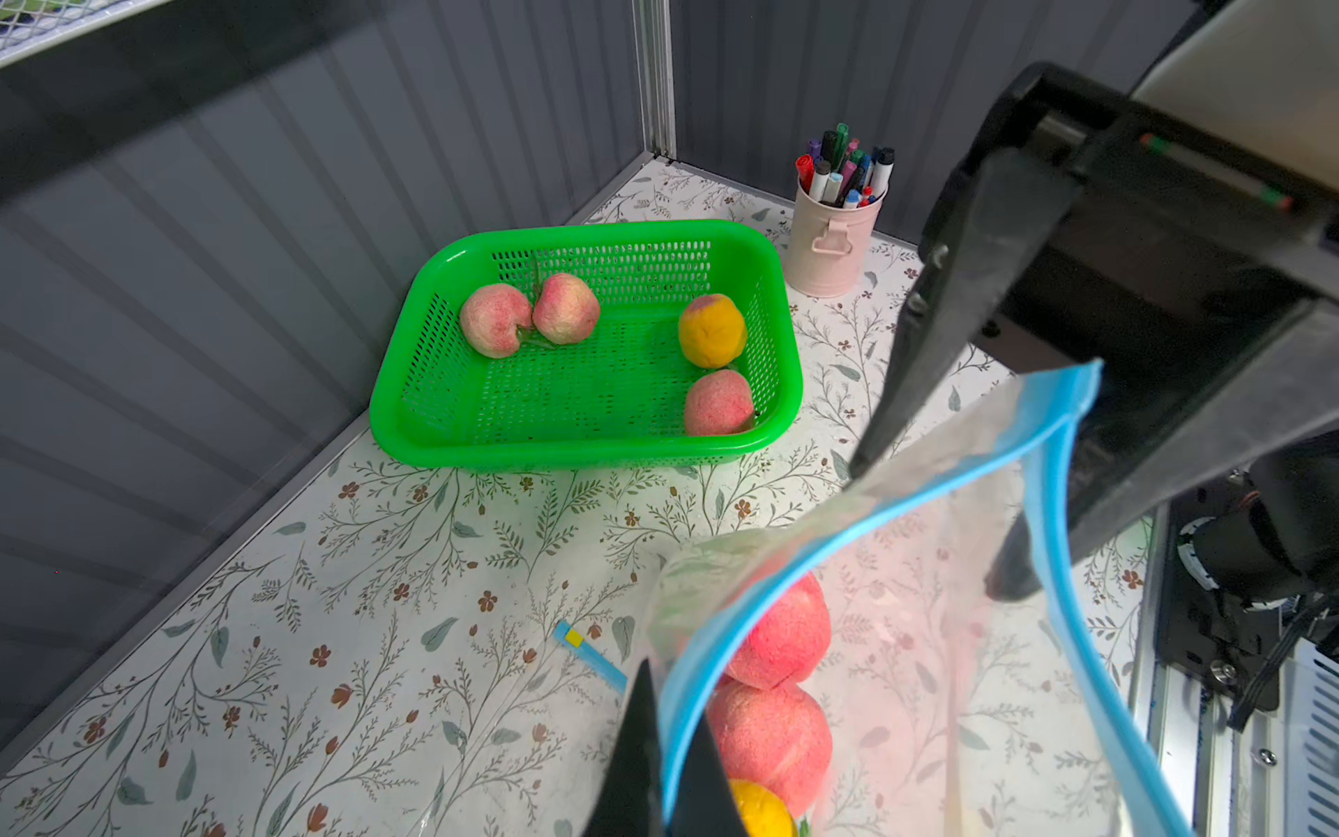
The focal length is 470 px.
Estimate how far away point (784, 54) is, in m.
0.59
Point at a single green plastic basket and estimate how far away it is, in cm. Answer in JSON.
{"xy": [579, 457], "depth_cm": 37.3}
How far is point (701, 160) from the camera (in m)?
0.77
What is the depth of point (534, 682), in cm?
37.9
